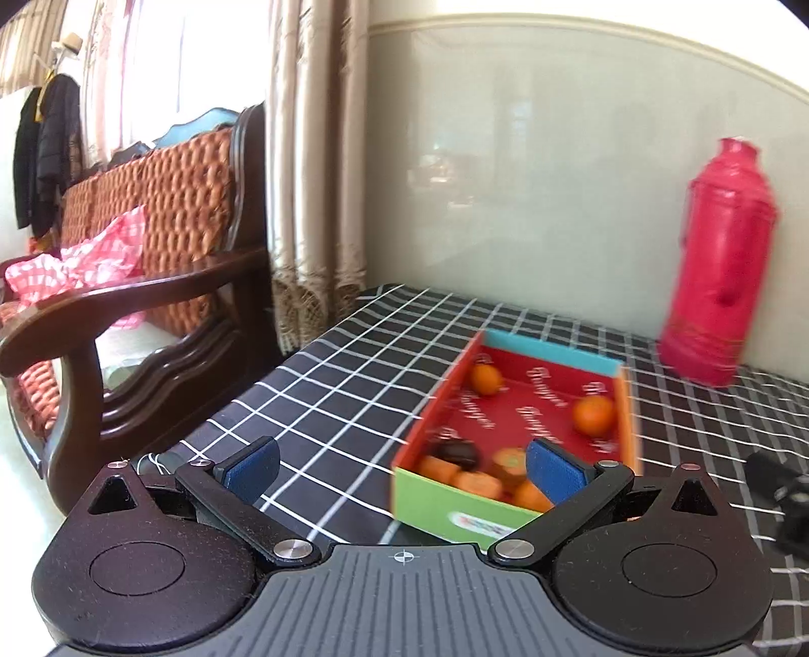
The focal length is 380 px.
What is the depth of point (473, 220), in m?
0.64
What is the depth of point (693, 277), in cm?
40.3
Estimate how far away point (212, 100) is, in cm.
87.2
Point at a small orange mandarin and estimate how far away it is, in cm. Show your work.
Position in the image: (484, 377)
Edge pixels: (485, 364), (485, 395)
Apparent size = 395 - 364 = 31 px
True size ≈ 3.3 cm
Distance from the camera = focal length · true size / apparent size = 380 · 3.3 / 31 = 40.5 cm
